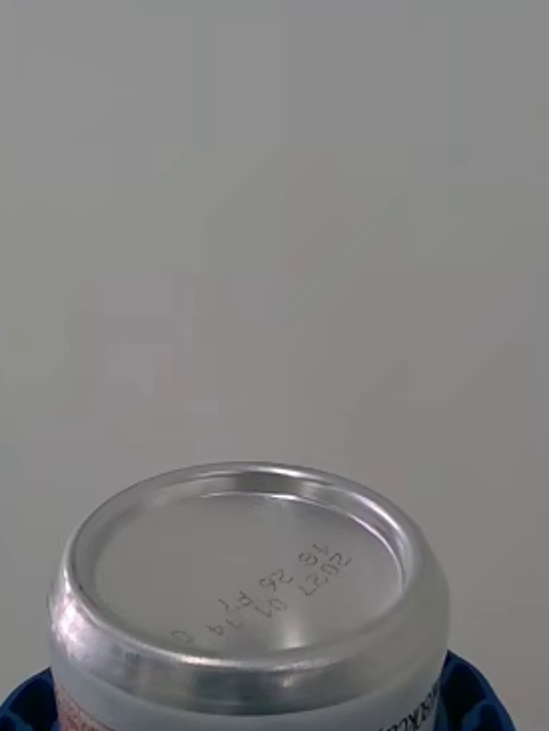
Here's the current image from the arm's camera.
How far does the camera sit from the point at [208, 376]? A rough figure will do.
282 mm

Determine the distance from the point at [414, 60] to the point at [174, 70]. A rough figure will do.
88 mm

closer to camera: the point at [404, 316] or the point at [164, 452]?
the point at [404, 316]

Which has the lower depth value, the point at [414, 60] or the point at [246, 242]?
the point at [414, 60]

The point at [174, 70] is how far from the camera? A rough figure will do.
262 mm

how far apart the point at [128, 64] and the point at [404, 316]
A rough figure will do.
134 mm

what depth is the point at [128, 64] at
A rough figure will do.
274 mm

